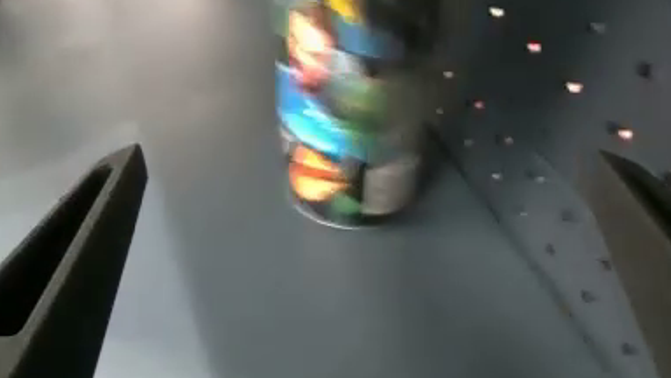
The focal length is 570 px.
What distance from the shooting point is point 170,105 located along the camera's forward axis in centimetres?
34.0

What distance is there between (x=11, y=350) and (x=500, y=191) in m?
0.239

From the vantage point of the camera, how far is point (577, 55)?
197mm

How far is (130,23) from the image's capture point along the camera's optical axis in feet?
1.274

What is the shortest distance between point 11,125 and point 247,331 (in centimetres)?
19.6

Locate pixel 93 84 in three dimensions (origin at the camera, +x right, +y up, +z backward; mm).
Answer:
(-150, 65, -353)

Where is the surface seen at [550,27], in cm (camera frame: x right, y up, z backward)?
(7.7, 5.8, -20.4)

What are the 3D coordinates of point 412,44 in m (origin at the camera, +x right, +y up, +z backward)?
(0.028, 0.053, -0.209)

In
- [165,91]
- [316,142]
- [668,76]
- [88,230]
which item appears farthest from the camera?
[165,91]

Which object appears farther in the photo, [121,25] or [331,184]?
[121,25]

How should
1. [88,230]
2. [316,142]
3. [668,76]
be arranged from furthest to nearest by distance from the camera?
[316,142] → [668,76] → [88,230]

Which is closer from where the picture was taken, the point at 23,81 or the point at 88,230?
the point at 88,230

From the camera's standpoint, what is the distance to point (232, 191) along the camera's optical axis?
30.4 cm

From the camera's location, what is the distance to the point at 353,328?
26.1 cm

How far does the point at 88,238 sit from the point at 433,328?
195 millimetres

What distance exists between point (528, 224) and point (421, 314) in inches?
2.52

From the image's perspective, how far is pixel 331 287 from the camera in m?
0.272

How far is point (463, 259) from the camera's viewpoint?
27.9 cm

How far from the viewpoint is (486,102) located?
26.1 centimetres

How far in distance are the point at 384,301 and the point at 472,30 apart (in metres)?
0.129

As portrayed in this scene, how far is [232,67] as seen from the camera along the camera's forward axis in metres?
0.360

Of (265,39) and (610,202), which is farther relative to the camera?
(265,39)

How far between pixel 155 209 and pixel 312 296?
9.7 cm
